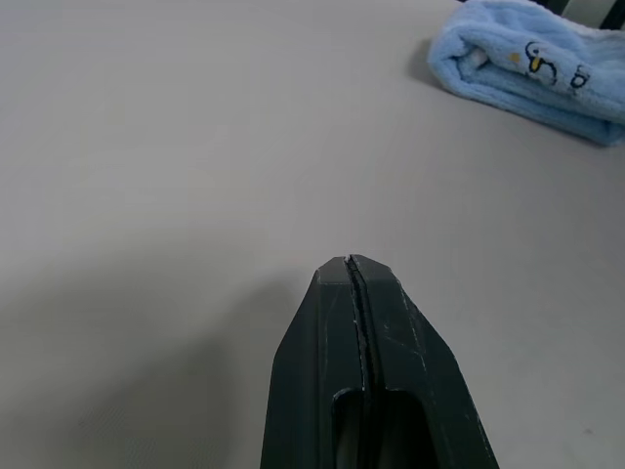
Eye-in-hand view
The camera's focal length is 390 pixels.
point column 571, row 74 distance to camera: 26.0 cm
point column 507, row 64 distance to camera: 27.4 cm
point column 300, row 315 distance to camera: 7.2 cm
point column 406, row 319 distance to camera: 6.9 cm
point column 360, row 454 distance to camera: 6.4 cm
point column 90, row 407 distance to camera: 10.2 cm
